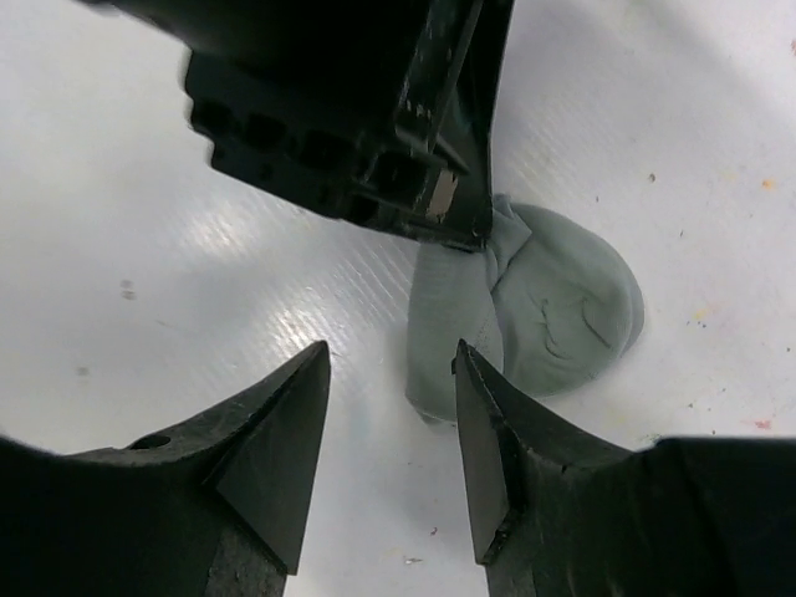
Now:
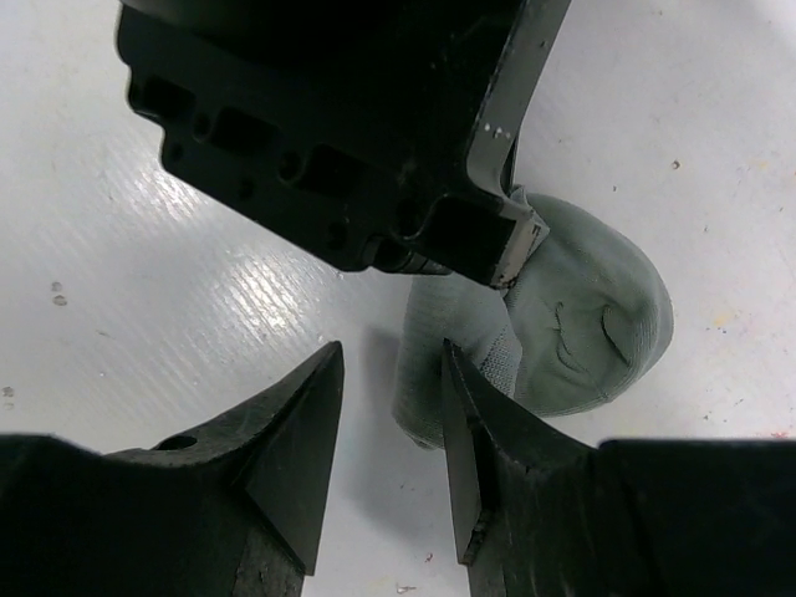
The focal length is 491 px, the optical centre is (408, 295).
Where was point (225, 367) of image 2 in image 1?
[260, 353]
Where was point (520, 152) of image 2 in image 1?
[510, 168]
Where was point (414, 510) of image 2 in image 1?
[420, 486]
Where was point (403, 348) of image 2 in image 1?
[409, 333]
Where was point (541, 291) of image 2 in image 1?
[531, 286]
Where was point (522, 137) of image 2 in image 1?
[515, 157]
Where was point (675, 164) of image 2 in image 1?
[652, 178]
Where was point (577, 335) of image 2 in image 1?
[563, 323]
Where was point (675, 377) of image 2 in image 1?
[660, 367]
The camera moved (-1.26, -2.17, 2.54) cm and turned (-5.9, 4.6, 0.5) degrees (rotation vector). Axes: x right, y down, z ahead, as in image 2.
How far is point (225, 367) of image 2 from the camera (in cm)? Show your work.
Match in image 1: (260, 353)
Lens distortion: small
With the camera's turn undone = (260, 353) rotated by (5.9, -4.6, -0.5) degrees = (217, 305)
Parallax in y = 305 - 367 = -62 px
Pixels from centre = 305 - 295 = 10 px
Depth = (focal length · move down - pixels from centre · move ahead) / parallax = (491 · (-2.17) - 10 · 2.54) / (-62) = (-1065.47 - 25.4) / (-62) = -1090.87 / (-62) = 17.6 cm
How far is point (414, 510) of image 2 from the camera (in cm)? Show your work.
Match in image 1: (420, 486)
Lens distortion: small
With the camera's turn undone = (420, 486) rotated by (5.9, -4.6, -0.5) degrees = (382, 430)
Parallax in y = 430 - 510 = -80 px
Pixels from centre = 430 - 295 = 135 px
Depth = (focal length · move down - pixels from centre · move ahead) / parallax = (491 · (-2.17) - 135 · 2.54) / (-80) = (-1065.47 - 342.9) / (-80) = -1408.37 / (-80) = 17.6 cm
